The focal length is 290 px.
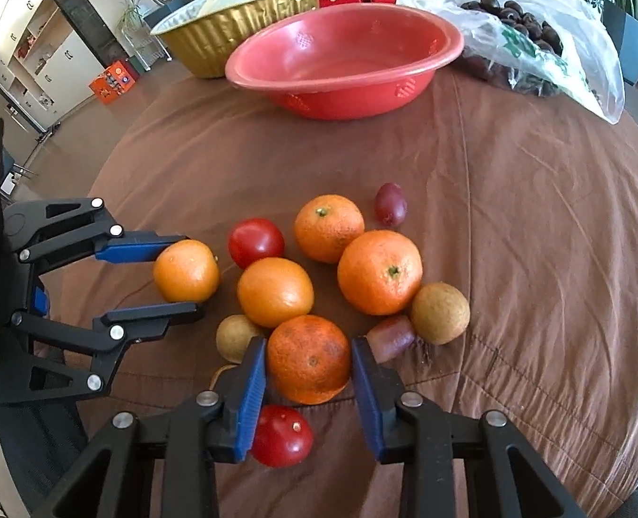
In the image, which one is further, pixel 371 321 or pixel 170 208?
pixel 170 208

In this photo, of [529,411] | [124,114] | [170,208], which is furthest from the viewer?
[124,114]

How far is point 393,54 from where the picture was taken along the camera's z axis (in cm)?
22.9

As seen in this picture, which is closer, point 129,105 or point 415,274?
point 415,274

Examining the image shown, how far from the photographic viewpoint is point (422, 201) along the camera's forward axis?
0.162 metres

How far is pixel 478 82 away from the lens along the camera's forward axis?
203 mm

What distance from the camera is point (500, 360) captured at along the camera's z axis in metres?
0.114

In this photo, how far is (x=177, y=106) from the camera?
0.303 meters

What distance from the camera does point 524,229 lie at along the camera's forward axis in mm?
139

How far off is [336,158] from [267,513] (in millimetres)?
221

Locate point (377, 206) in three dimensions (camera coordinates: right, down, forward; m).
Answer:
(0.032, -0.029, 0.155)

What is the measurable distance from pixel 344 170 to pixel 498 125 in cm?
13.2

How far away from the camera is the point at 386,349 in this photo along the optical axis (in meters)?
0.119

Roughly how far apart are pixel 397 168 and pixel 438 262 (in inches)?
2.75

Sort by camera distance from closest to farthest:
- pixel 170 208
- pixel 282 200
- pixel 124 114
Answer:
pixel 282 200 < pixel 170 208 < pixel 124 114

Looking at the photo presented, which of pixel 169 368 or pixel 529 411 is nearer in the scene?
pixel 529 411

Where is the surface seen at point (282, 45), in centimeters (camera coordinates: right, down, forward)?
(-3.4, -21.6, 23.2)

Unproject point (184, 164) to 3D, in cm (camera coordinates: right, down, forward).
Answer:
(-12.2, -8.8, 23.5)

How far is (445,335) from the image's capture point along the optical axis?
0.362 feet

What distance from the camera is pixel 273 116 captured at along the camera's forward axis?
0.765 ft

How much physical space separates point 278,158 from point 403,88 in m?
0.104

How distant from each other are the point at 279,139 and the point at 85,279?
22.1 cm

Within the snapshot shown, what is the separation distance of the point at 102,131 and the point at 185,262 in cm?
249.0
